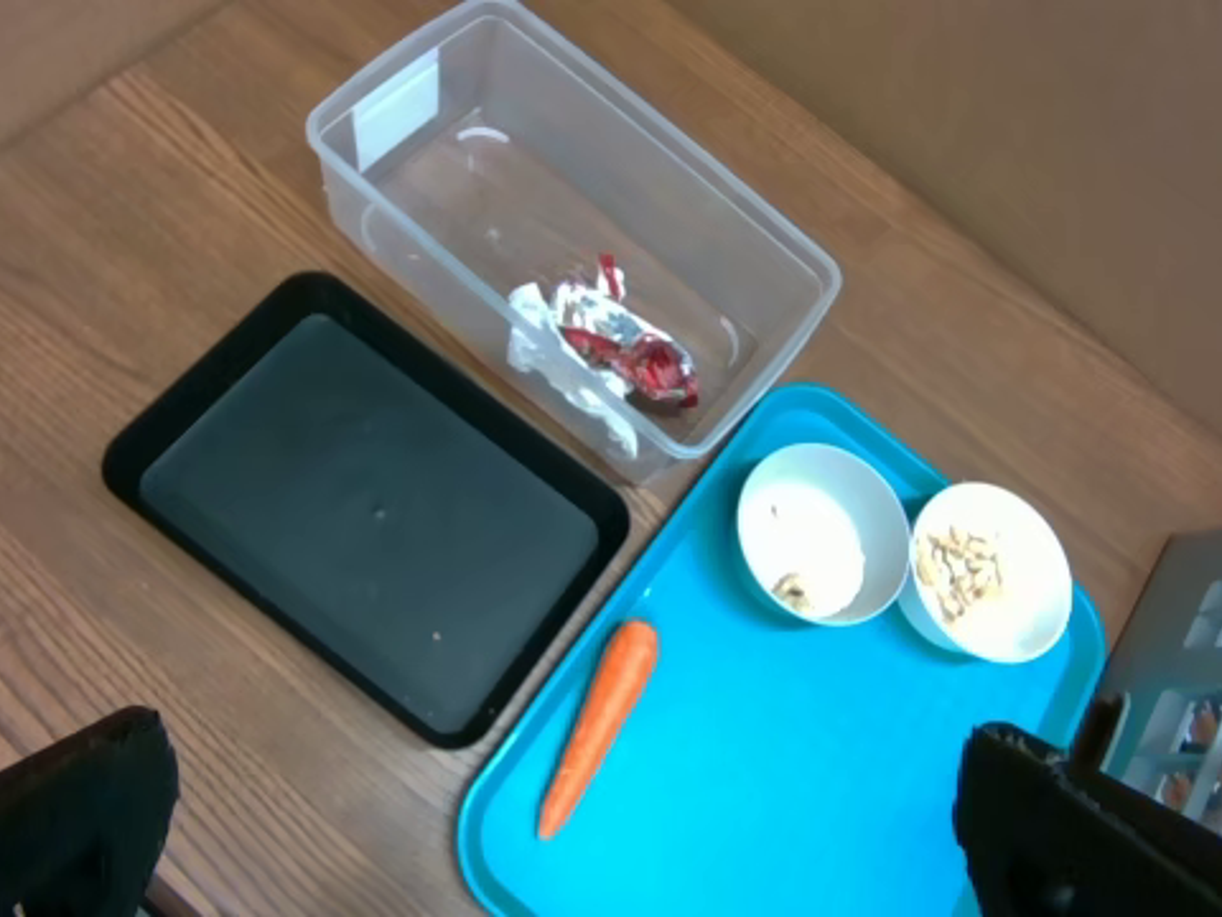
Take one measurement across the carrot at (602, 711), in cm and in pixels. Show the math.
True span ≈ 13.6 cm
Edge pixels: (540, 837), (646, 625)
Span in pixels = sqrt((646 - 540)^2 + (837 - 625)^2) = 237 px
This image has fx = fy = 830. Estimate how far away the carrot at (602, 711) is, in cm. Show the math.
Distance from the camera = focal length * true span / span in pixels = 830 * 13.6 / 237 = 47.6 cm
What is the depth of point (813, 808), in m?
0.516
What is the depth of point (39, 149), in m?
0.561
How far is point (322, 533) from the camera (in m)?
0.513
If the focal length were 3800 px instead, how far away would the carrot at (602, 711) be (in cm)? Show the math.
Distance from the camera = focal length * true span / span in pixels = 3800 * 13.6 / 237 = 218.1 cm
